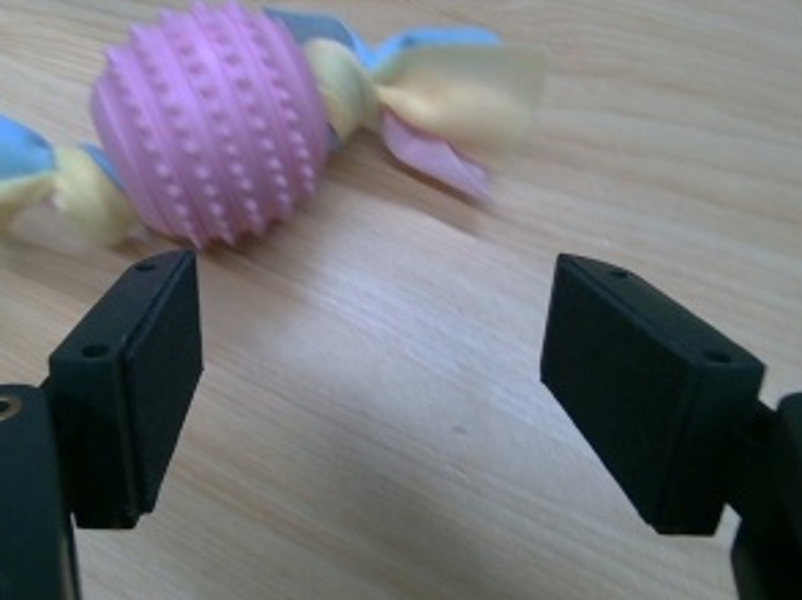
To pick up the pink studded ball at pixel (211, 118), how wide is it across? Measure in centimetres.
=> It measures about 4.9 cm.
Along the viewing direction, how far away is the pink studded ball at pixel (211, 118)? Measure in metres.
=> The depth is 0.125 m.
